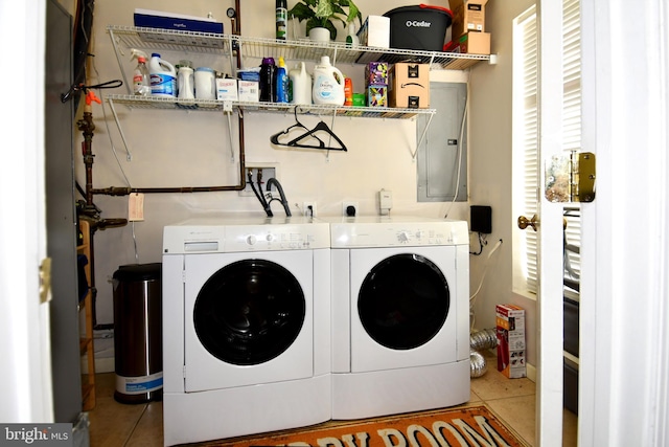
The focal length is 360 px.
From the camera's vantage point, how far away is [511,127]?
227 cm

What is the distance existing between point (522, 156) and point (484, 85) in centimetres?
62

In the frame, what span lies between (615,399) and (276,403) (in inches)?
53.5

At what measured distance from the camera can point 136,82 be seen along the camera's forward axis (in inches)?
78.1

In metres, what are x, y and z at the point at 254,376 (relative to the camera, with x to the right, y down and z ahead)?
(-0.36, 0.69, 1.62)

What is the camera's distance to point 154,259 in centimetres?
233

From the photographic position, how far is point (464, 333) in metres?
1.84

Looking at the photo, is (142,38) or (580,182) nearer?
(580,182)

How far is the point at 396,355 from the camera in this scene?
1.76 m

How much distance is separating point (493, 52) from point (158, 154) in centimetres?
231

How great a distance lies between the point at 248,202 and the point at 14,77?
1.94 metres

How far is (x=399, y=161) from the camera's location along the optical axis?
2617 mm

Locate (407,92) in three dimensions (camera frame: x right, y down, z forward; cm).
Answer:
(46, -82, 226)

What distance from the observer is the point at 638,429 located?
0.67m

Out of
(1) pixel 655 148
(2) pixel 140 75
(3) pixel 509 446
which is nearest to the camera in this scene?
(1) pixel 655 148

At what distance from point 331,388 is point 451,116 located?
2057 millimetres

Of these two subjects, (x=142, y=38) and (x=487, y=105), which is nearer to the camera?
(x=142, y=38)

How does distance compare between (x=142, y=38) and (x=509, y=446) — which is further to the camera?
(x=142, y=38)

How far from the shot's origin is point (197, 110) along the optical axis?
91.4 inches

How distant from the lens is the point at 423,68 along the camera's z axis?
2266mm

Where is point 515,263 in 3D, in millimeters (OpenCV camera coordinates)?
(1154, 253, 2279)

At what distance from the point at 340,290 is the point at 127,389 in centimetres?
131

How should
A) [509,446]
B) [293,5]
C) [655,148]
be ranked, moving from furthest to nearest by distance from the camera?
[293,5] > [509,446] > [655,148]
